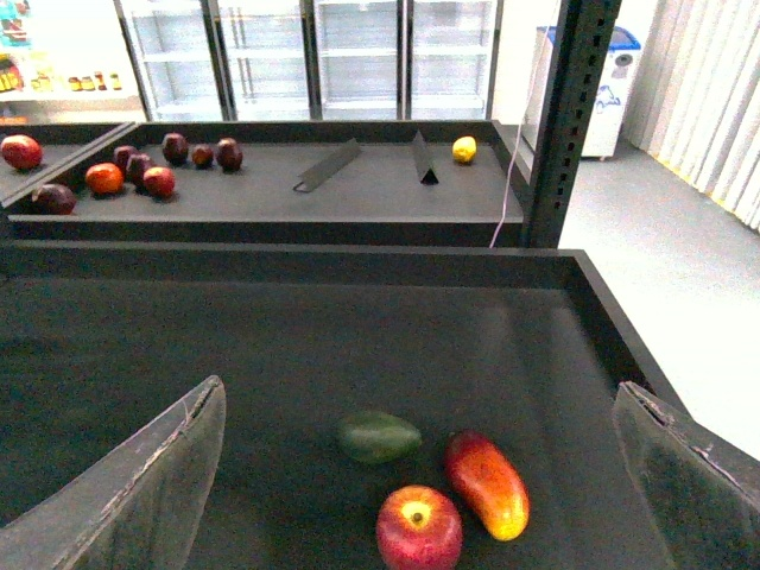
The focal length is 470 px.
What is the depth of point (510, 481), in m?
0.475
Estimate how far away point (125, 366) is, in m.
0.689
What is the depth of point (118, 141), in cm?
142.8
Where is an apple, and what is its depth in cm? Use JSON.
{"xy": [419, 530], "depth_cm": 42.3}
